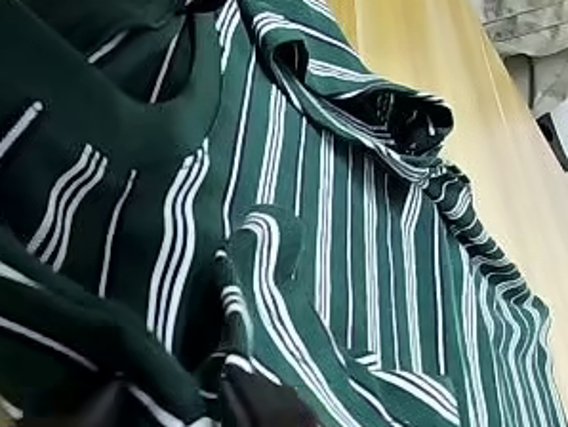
1. Estimate the distance between the camera and the surface at (405, 374).
22.5cm
2. depth from camera for the cloth at pixel (136, 241)
13.0cm
3. How far is the surface at (222, 142) from me, looking through this camera?
19.3cm
4. What depth does the camera see the surface at (347, 307) at?
21.7cm
